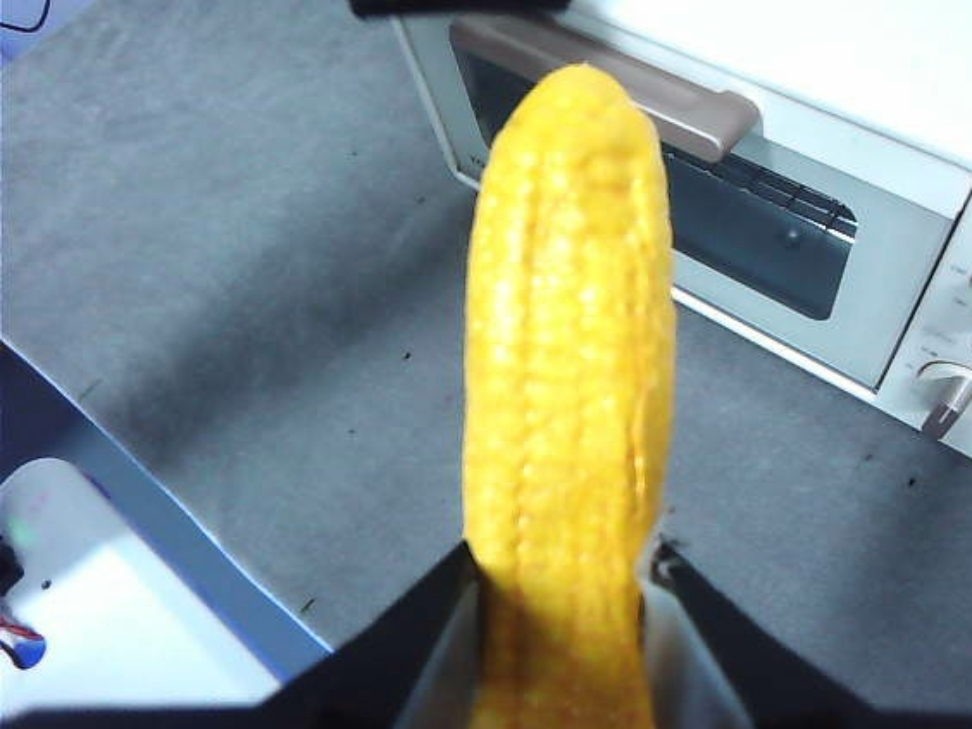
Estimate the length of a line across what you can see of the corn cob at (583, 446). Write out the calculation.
Actual span: about 3.1 cm
Edges: (463, 444), (667, 449)
Span in the image = sqrt((667 - 463)^2 + (449 - 444)^2) = 204 px
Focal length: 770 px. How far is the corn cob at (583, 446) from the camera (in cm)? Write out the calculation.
Depth = focal length * actual span / span in the image = 770 * 3.1 / 204 = 11.7 cm
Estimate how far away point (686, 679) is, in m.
0.098
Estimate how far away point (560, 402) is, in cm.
11.2
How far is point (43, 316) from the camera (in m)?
0.542
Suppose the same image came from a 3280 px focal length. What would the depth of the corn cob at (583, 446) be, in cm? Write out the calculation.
Depth = focal length * actual span / span in the image = 3280 * 3.1 / 204 = 49.8 cm
